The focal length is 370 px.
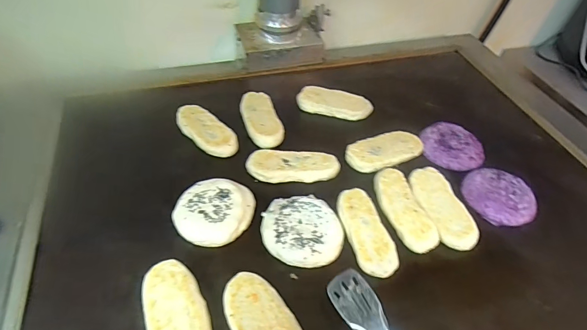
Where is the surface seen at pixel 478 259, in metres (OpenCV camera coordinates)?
(0.283, 0.144, 0.562)

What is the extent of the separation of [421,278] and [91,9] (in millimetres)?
861

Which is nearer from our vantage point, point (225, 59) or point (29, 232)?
point (29, 232)

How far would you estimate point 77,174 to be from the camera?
59.9 cm

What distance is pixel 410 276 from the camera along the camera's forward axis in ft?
1.74

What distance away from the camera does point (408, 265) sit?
540 mm

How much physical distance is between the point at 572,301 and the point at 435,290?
19.7 centimetres

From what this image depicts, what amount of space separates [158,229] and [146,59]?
0.49 meters

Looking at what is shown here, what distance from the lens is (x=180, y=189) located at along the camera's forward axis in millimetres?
610

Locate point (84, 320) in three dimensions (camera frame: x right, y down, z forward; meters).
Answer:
(-0.268, 0.199, 0.470)

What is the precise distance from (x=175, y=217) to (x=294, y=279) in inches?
8.12

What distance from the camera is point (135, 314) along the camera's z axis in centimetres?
47.7

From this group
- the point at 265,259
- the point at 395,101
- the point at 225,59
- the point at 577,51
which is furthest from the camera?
the point at 577,51

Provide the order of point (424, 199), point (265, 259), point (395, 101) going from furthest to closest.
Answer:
point (395, 101), point (424, 199), point (265, 259)

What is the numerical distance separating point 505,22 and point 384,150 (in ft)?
2.95

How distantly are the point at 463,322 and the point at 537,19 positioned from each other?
3.900ft

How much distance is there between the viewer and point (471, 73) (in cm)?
93.5

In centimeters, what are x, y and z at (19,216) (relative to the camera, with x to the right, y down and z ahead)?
(-42.5, 8.0, 56.9)

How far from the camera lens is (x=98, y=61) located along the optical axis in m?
0.86

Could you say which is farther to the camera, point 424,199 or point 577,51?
point 577,51

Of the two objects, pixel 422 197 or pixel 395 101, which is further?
pixel 395 101

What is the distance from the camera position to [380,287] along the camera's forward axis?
52.2cm

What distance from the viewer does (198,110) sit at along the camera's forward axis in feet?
2.38
